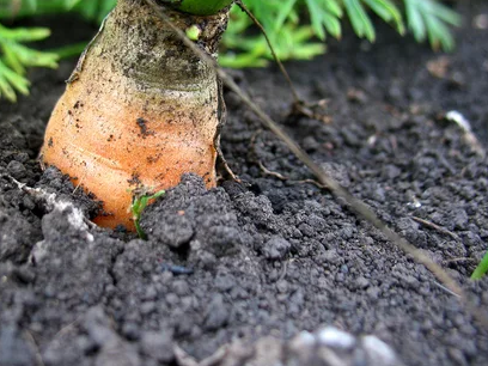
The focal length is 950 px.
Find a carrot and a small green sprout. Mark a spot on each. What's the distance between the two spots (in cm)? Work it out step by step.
Carrot: at (139, 108), depth ≈ 21.2 cm
Small green sprout: at (141, 206), depth ≈ 20.7 cm
Gap across the image ≈ 2.1 cm
Depth gap = 21.2 − 20.7 = 0.5 cm
Distance = √(gap across the image² + depth gap²) = √(2.1² + 0.5²) = 2.2 cm
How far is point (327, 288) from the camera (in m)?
0.194
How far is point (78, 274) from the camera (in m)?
0.185
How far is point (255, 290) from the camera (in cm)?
19.0
